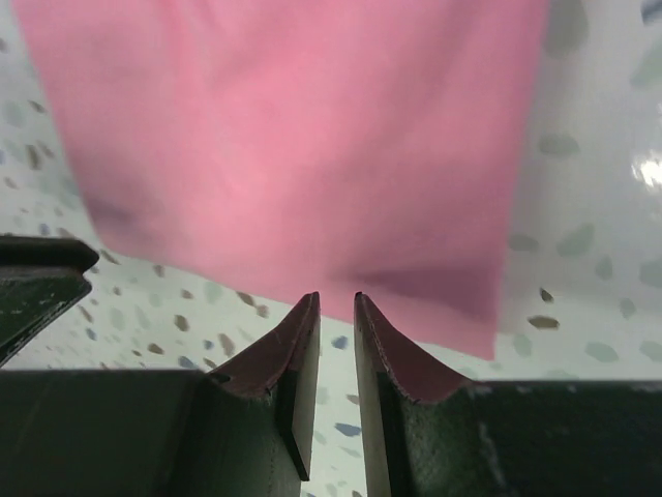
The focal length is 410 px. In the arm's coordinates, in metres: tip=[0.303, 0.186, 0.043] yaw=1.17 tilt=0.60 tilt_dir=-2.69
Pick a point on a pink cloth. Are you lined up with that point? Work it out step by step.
Pink cloth: pixel (279, 149)
Where the gripper would land if lowered straight down: (379, 255)
Offset right in the picture ≈ -0.048 m
Offset up in the picture ≈ 0.042 m
Picture right, in the arm's axes = (cos(yaw), sin(yaw)) = (cos(1.17), sin(1.17)) = (0.390, 0.921)
Picture up, in the arm's axes = (-sin(yaw), cos(yaw)) = (-0.921, 0.390)
Move = offset right × picture right + offset up × picture up = -0.048 × (0.390, 0.921) + 0.042 × (-0.921, 0.390) = (-0.057, -0.028) m
Target = tip + move = (0.303, 0.186) + (-0.057, -0.028) = (0.246, 0.158) m
Distance to move = √((-0.057)² + (-0.028)²) = 0.064 m
Lined up (within 0.02 m)? 0.064 ≥ 0.02, so no
